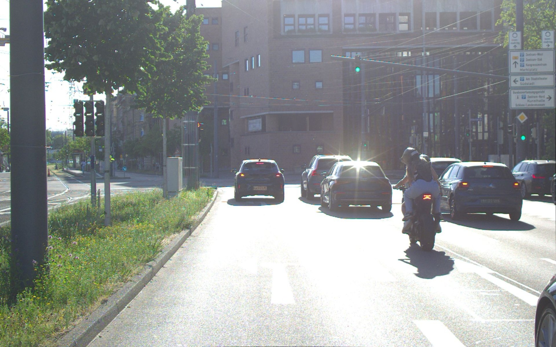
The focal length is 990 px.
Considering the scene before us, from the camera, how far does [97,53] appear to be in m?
17.0

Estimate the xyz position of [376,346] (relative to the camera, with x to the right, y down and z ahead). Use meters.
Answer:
(0.82, 1.44, 8.13)

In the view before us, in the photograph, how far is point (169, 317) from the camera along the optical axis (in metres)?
9.40

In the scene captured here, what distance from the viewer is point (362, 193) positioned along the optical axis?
1083 inches

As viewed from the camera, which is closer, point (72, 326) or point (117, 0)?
point (72, 326)

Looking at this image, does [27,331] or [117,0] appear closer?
[27,331]

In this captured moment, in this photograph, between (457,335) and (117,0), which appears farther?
(117,0)

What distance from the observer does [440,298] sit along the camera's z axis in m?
10.8

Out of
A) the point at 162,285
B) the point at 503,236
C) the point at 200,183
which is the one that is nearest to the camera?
the point at 162,285

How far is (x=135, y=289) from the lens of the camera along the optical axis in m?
10.6

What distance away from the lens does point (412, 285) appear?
12.0m

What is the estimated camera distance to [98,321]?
850cm

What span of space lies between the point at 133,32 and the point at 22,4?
7090mm

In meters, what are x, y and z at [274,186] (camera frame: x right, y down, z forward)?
(-0.04, 0.57, 34.00)

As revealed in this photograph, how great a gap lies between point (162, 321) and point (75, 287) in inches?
45.5

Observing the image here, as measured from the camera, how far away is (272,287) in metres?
11.5

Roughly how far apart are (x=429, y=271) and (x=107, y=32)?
7.33 m

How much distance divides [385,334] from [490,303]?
230 cm

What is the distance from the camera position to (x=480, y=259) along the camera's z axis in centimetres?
1510

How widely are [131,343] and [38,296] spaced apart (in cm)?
99

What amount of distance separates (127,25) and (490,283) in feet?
25.9

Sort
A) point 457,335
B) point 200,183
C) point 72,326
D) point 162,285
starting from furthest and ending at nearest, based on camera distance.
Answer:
point 200,183 → point 162,285 → point 457,335 → point 72,326

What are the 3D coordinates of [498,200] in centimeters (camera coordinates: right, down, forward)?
(544, 75, 2423)
